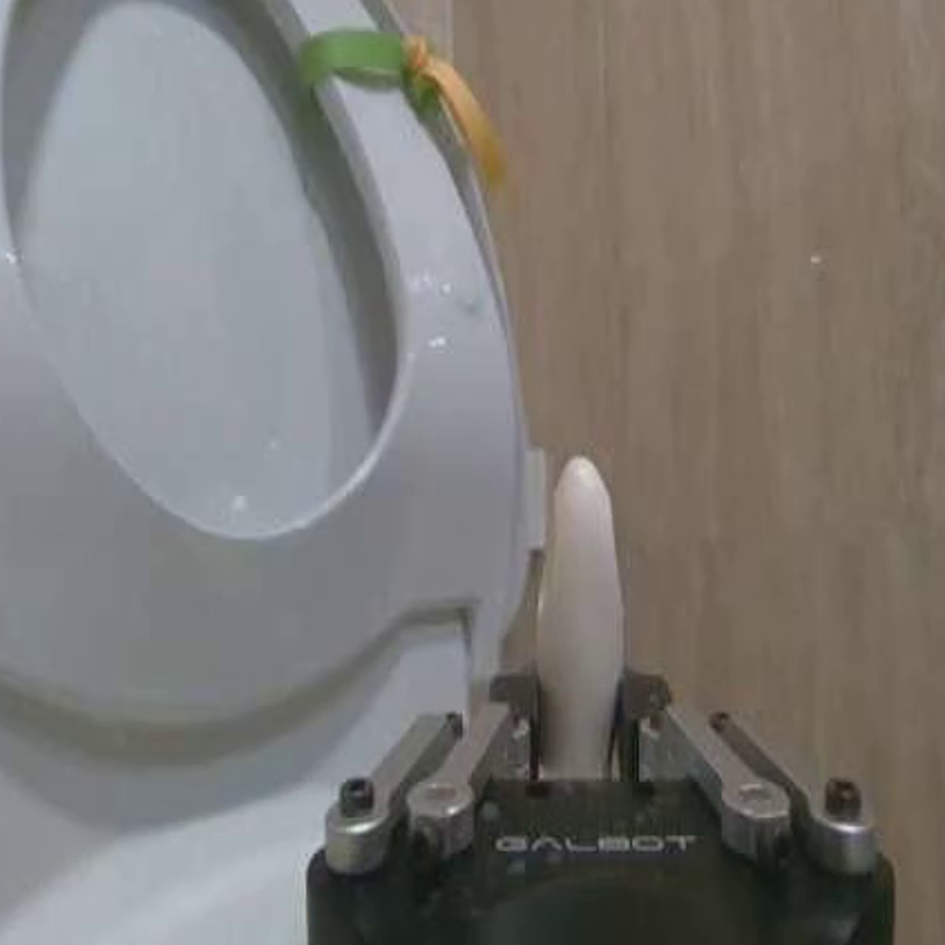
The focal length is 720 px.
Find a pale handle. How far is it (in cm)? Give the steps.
Location: (579, 615)
Edges: (537, 617), (624, 617)
Size in pixels = 624 - 537 = 87 px
Actual size ≈ 2.4 cm
Depth = focal length × actual size / size in pixels = 720 × 2.4 / 87 = 19.9 cm
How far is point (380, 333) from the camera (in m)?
0.455
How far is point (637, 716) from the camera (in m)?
0.183
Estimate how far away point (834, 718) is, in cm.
63.9
